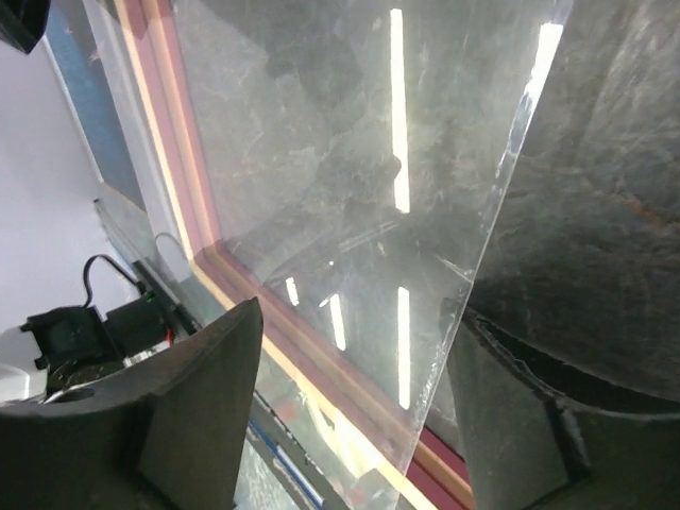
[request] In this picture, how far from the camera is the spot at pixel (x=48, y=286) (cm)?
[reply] 79.7cm or so.
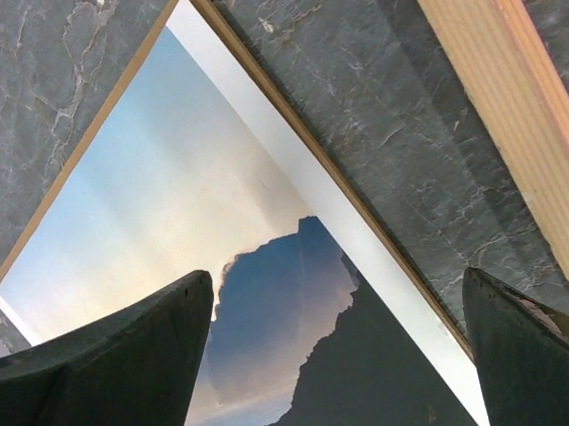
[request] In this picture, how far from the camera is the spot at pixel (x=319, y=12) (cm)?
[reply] 14.3cm or so.
